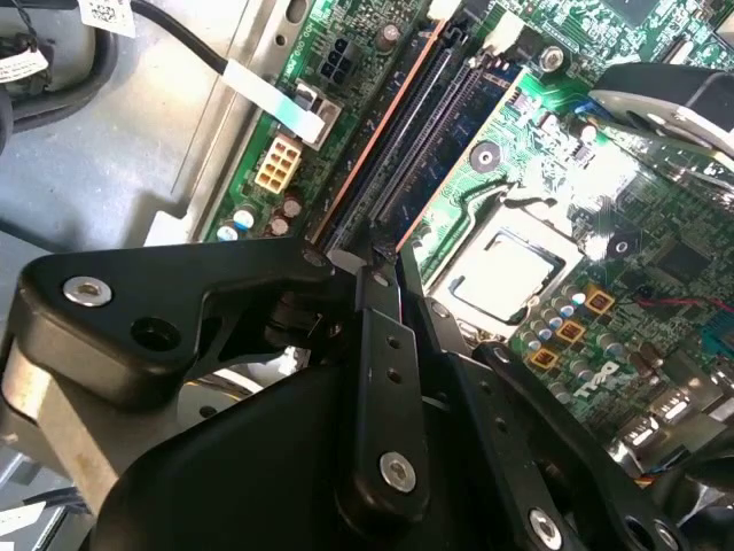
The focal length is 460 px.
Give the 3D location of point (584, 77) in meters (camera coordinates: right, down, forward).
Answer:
(0.078, -0.071, 0.161)

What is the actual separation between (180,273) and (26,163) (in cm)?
15.4

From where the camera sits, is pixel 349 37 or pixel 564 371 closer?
pixel 349 37

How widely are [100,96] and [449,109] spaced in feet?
0.440

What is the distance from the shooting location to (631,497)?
0.264 ft

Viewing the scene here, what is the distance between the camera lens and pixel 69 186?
192mm

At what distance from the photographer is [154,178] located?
19.1cm

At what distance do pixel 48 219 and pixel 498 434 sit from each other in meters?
0.209

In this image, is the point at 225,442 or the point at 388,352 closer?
the point at 225,442

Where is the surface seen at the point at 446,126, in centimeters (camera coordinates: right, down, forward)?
(2.7, -5.0, 15.3)

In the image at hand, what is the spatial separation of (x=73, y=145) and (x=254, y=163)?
0.078m

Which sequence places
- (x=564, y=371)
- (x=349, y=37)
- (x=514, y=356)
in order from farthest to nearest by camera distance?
(x=564, y=371), (x=349, y=37), (x=514, y=356)

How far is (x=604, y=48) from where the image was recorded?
157mm

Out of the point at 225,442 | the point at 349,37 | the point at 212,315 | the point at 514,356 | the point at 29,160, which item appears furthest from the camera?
the point at 29,160

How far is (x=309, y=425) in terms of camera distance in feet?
0.241

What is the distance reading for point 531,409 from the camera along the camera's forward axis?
0.100 meters

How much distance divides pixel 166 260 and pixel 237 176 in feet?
0.313

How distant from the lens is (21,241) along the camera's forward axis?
0.192 m

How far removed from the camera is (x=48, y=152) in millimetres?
184

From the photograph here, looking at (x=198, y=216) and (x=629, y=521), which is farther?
(x=198, y=216)

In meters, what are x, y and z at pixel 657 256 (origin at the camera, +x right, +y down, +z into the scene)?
(0.128, -0.008, 0.198)

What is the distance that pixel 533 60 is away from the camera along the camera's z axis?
15.8 cm

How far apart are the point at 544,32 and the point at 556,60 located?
1.0 centimetres
